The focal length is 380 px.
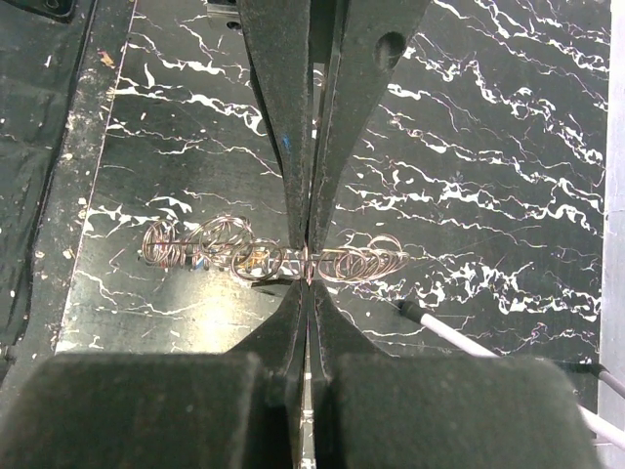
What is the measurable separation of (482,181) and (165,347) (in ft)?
1.417

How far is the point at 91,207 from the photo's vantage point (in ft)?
1.081

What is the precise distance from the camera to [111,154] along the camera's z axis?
33.9 cm

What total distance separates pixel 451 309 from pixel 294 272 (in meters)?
0.212

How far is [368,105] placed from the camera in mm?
109

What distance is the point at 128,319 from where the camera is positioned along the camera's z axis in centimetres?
33.4

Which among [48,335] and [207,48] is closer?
[48,335]

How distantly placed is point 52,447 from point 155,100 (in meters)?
0.380

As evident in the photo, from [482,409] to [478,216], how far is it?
51.3cm

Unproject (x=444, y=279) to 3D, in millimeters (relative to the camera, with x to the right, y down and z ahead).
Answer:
(162, 51, 470)

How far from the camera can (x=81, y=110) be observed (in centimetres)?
33.8

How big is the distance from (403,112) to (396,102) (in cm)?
1.5

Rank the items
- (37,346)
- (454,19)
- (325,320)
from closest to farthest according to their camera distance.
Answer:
(325,320) → (37,346) → (454,19)

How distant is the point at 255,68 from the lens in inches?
4.10

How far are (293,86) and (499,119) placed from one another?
1.686 ft

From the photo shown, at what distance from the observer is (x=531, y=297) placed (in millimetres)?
528

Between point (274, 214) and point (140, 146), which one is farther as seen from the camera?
point (274, 214)

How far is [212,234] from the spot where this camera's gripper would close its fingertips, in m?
0.239

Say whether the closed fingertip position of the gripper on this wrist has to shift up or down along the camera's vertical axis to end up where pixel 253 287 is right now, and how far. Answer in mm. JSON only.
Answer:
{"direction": "down", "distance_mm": 29}

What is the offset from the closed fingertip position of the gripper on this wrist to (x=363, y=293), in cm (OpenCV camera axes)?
(5.8, 4.1, 27.6)

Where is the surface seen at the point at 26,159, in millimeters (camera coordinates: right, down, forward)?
(-240, -66, 317)

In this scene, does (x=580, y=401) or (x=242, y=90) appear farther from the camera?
(x=580, y=401)

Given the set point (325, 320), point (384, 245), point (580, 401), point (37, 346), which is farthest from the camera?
point (580, 401)

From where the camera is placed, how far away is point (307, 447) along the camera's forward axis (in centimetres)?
8.0

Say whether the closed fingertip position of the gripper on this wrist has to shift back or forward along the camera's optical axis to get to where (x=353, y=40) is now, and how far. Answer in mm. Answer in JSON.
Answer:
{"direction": "back", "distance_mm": 53}

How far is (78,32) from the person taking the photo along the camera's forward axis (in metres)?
0.340

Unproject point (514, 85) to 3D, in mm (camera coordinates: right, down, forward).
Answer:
(290, -220, 546)
